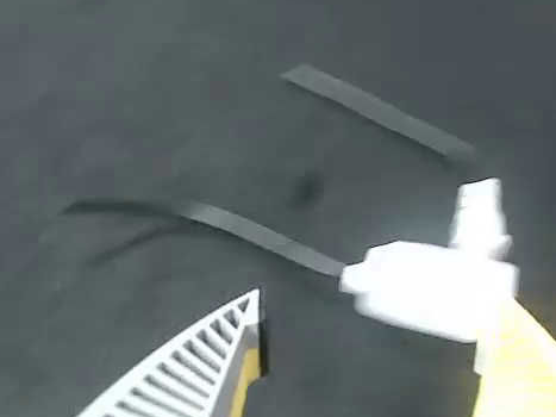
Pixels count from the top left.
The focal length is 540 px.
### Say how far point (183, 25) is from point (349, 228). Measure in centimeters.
17.1

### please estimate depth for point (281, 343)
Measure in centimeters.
22.2

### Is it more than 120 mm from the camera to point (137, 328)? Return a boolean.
true

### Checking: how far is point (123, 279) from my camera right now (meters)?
0.240

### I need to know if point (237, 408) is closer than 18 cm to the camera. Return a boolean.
true

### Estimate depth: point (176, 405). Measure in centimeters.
9.0

